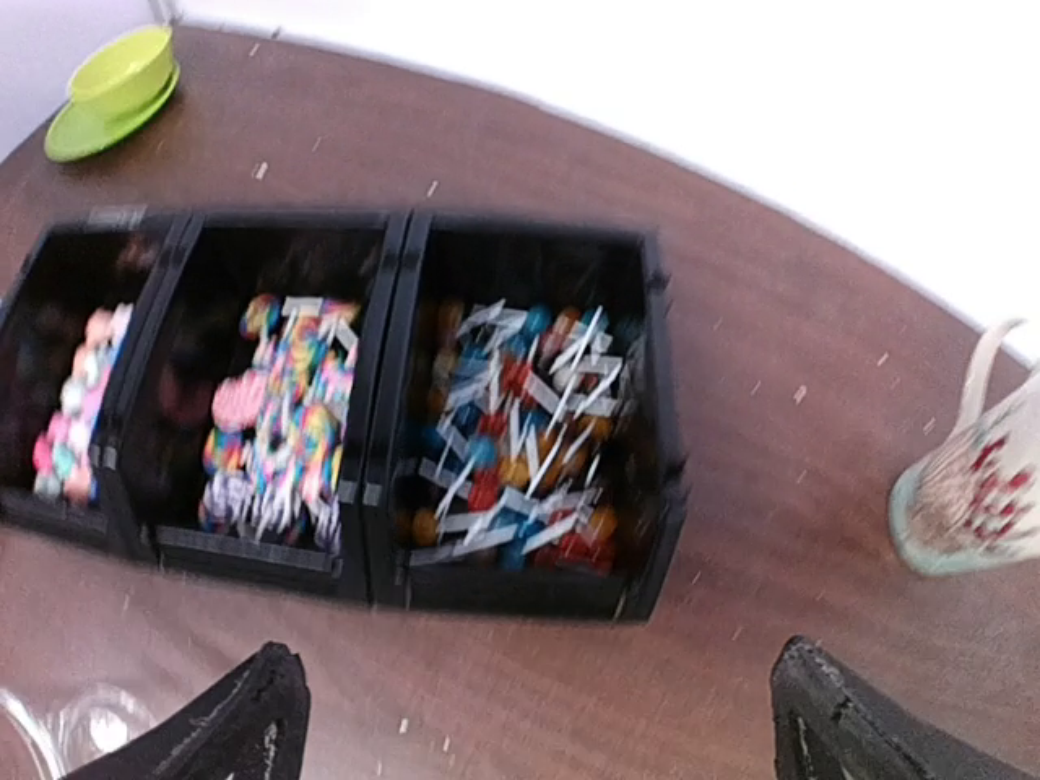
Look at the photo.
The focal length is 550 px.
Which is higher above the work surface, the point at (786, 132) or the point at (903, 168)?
point at (903, 168)
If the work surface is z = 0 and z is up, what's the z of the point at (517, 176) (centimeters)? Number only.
0.0
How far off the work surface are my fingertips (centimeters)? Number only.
16.6
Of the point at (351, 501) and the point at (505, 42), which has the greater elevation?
point at (351, 501)
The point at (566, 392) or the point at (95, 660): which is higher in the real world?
point at (566, 392)
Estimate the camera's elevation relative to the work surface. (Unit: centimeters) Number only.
27.2
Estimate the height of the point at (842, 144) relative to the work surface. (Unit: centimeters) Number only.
6.7
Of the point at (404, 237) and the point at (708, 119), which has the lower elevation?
point at (708, 119)
